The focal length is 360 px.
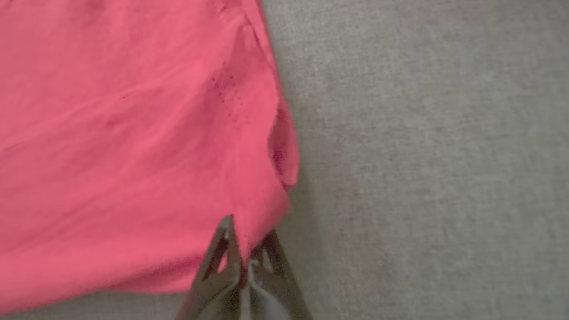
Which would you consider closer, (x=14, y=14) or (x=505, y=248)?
(x=505, y=248)

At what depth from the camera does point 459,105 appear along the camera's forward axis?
0.123m

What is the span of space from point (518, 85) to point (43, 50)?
18.7cm

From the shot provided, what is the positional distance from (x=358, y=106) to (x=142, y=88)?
0.267 feet

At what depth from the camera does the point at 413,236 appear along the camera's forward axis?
0.111 meters

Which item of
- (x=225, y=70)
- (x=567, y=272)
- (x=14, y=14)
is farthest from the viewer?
(x=14, y=14)

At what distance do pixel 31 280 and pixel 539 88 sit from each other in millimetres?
180

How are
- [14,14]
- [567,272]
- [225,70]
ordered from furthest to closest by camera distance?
[14,14]
[225,70]
[567,272]

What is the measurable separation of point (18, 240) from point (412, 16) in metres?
0.166

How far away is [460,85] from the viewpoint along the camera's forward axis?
0.125 metres

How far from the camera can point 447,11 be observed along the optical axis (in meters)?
0.136

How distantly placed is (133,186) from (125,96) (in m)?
0.038

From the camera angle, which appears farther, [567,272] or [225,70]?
[225,70]

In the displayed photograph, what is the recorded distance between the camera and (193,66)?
0.140m

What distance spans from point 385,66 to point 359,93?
1.3 centimetres

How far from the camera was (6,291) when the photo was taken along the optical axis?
0.370 ft

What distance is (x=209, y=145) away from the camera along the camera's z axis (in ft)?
0.416

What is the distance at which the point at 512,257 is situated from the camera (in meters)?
0.107

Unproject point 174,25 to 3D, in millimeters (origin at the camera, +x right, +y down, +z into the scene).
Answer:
(-46, -57, 154)

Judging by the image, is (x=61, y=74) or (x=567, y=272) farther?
(x=61, y=74)

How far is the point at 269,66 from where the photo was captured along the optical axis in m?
0.131

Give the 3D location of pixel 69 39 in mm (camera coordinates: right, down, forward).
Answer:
(-97, -55, 157)

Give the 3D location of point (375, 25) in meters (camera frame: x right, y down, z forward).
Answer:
(0.031, -0.047, 0.137)
